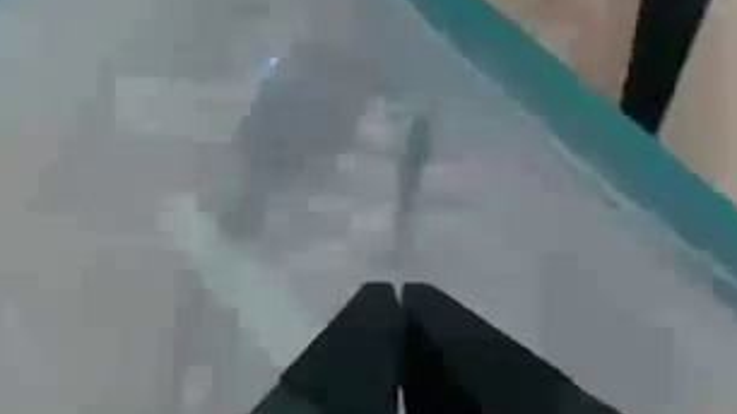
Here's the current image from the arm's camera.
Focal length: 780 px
Input: Estimate how far from the lens the spot at pixel x=451, y=340 is. Roughly is fine. Don't use digits.
Output: nine centimetres
Input: Depth of the spot at pixel x=326, y=369 from the viewer? Roughly is fine. Don't use digits.
Output: eight centimetres
Input: the depth at the spot at pixel x=552, y=383? Roughly is fine. Don't use digits.
Output: eight centimetres
Input: If I'm looking through this camera, how far away is the spot at pixel x=372, y=367? Roughly is fine. Don't use digits.
Output: eight centimetres
Input: From the viewpoint of this shot, is the spot at pixel x=461, y=381 under 3.3 centimetres away? Yes or no?
Output: no
